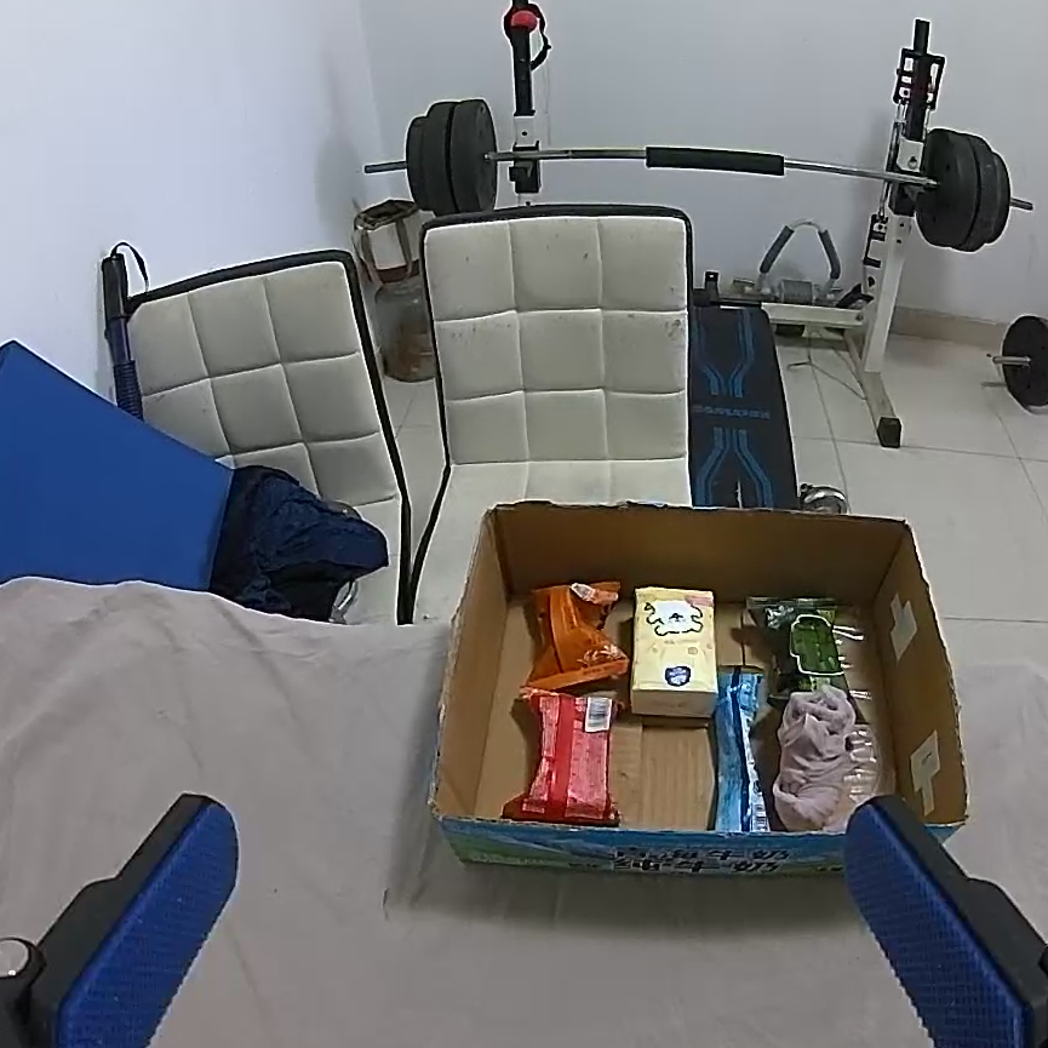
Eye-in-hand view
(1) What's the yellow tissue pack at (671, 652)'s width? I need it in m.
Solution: 0.067 m
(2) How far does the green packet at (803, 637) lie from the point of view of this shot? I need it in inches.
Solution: 21.6 in
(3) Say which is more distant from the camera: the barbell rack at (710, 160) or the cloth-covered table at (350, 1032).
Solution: the barbell rack
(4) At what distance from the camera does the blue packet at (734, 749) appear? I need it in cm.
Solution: 51.4 cm
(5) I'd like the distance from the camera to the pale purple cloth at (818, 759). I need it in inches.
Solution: 18.3 in
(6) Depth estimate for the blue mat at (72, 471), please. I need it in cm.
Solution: 83.8 cm
